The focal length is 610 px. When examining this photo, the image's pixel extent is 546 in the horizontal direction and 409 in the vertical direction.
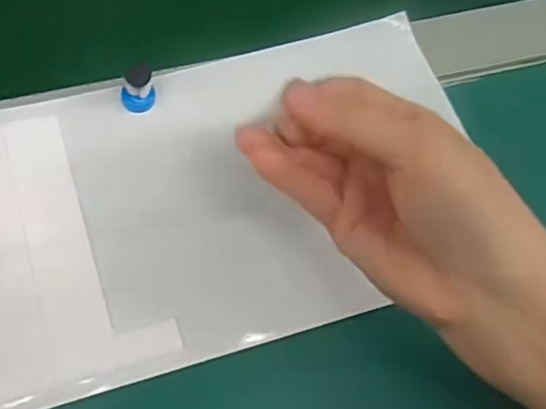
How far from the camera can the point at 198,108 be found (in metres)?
0.331

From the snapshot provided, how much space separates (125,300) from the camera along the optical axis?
11.48 inches

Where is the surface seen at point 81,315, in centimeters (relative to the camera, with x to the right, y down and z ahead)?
(-9.1, 5.3, 28.4)

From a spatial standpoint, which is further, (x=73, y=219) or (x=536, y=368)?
(x=73, y=219)

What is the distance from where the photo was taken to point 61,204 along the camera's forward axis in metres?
0.298

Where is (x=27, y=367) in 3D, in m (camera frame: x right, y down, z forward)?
(-0.114, 0.076, 0.275)

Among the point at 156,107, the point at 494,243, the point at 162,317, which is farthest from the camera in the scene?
the point at 156,107

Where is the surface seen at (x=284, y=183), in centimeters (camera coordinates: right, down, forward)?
(0.3, -0.9, 25.7)

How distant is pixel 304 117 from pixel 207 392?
0.190m

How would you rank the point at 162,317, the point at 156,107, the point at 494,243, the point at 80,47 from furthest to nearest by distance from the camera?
1. the point at 80,47
2. the point at 156,107
3. the point at 162,317
4. the point at 494,243

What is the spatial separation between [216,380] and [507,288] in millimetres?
184

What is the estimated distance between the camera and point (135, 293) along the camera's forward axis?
0.967ft

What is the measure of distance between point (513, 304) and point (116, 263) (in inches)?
6.65

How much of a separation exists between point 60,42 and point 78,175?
274mm

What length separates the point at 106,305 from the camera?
0.287 m

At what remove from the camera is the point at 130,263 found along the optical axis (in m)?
0.299

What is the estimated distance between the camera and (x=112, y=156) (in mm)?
311

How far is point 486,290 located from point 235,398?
174 millimetres

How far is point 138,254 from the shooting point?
0.301 m

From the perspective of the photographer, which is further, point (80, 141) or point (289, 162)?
point (80, 141)

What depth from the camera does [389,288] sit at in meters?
0.266

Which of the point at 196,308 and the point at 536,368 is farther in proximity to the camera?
the point at 196,308

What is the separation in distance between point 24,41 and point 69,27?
44 mm
